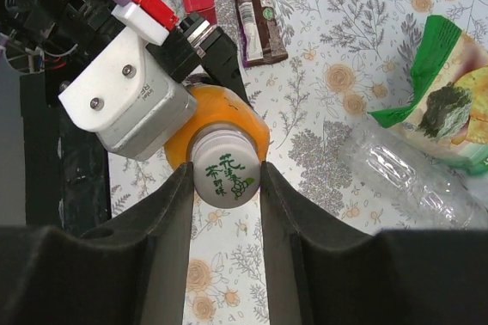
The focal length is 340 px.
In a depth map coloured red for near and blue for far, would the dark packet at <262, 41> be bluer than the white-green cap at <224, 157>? Yes
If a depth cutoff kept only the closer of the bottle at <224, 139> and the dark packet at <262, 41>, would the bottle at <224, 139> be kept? Yes
